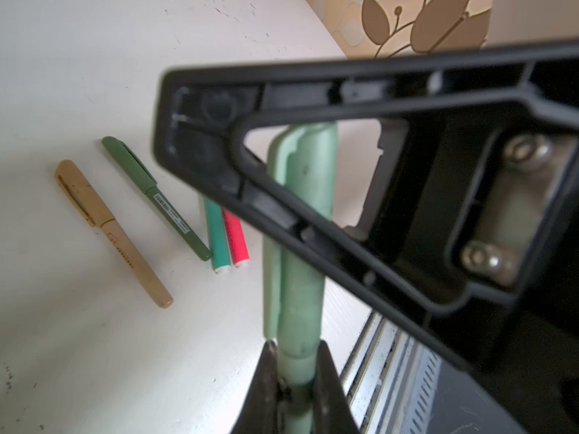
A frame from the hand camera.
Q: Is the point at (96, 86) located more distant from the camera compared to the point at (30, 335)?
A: Yes
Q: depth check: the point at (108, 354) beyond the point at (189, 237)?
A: No
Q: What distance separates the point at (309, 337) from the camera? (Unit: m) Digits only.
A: 0.083
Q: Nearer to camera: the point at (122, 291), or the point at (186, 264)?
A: point at (122, 291)
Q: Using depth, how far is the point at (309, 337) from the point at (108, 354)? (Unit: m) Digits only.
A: 0.169
